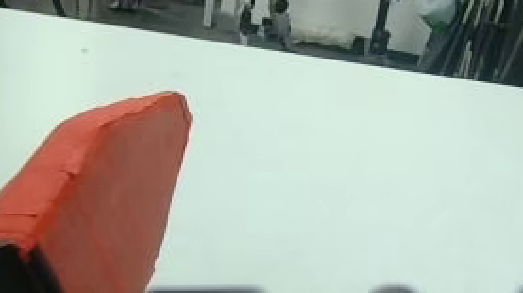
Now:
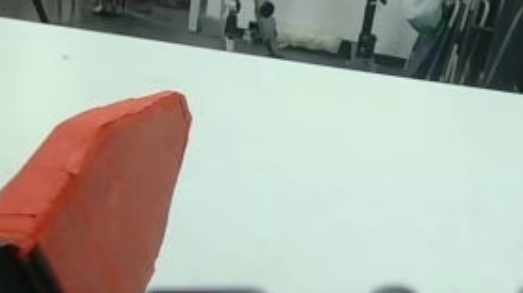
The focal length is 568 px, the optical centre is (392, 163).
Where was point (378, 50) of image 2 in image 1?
[392, 46]
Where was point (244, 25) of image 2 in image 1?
[258, 21]
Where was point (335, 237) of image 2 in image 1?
[348, 230]
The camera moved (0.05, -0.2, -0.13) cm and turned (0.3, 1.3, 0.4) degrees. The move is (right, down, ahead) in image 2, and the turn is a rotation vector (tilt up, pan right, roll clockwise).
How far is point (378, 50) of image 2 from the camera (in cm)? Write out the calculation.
Match in image 1: (392, 46)
Lens distortion: small
With the camera's turn undone = (392, 46) rotated by (-0.3, -1.3, -0.4) degrees = (378, 49)
Disparity in y = 49 - 50 = -1 px, too small to triangulate
Depth by eye ≈ 342.1 cm
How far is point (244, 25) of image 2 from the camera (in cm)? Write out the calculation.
Match in image 1: (258, 21)
Lens distortion: small
With the camera's turn undone = (258, 21) rotated by (-0.3, -1.3, -0.4) degrees = (244, 24)
Disparity in y = 24 - 25 = -1 px, too small to triangulate
Depth by eye ≈ 308.8 cm
